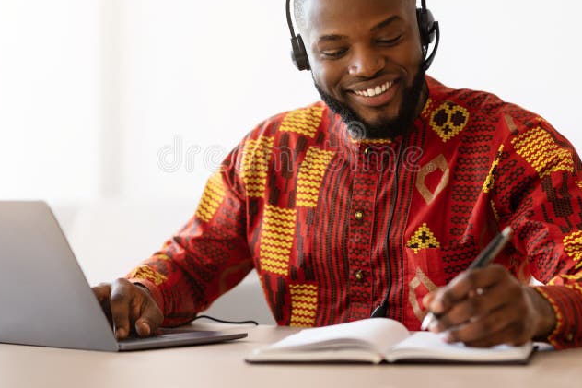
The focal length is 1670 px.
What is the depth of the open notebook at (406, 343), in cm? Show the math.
Edges: (258, 349), (533, 347)
Physical size ~ 27.2 cm
Apparent size = sqrt((533 - 258)**2 + (349 - 347)**2) = 275 px
Distance from the camera = focal length * physical size / apparent size = 1670 * 27.2 / 275 = 165.2 cm
